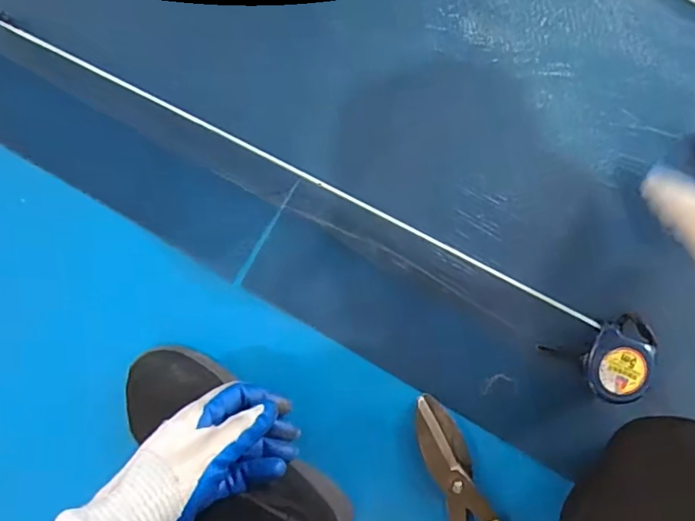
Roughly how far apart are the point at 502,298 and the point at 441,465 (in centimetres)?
17.3

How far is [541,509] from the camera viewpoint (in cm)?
50.4

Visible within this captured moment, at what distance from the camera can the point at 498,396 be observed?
1.650 feet

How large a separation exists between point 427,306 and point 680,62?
314mm

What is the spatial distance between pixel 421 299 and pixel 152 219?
263 millimetres

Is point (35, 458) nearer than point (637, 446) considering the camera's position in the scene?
No

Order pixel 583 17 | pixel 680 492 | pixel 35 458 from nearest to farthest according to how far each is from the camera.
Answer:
pixel 680 492 < pixel 583 17 < pixel 35 458

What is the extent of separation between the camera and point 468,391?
50.9cm

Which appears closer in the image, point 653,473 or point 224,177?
point 653,473

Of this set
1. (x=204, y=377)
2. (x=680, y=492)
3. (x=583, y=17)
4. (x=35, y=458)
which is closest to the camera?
(x=680, y=492)

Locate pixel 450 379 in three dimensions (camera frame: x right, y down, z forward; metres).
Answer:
(0.103, 0.118, 0.513)

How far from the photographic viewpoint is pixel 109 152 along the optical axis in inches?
20.59

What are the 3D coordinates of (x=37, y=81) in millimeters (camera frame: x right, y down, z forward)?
(-279, -163, 530)

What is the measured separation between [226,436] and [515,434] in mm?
283

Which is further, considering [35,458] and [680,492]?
[35,458]

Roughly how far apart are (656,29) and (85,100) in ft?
1.682

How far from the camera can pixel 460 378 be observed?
51.0 centimetres

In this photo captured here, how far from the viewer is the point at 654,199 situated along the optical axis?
0.372 meters

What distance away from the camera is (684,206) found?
34.6cm

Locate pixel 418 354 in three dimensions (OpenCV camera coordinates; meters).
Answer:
(0.071, 0.093, 0.515)

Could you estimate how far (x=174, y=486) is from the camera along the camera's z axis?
0.354 metres

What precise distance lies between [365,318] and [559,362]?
191 mm

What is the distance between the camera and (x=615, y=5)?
0.434 m
